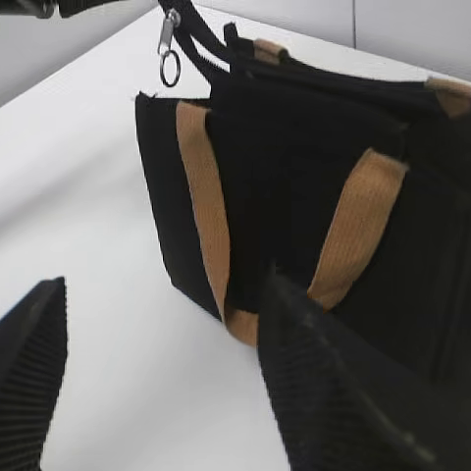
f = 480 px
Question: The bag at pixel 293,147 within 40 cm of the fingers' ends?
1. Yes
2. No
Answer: 1. Yes

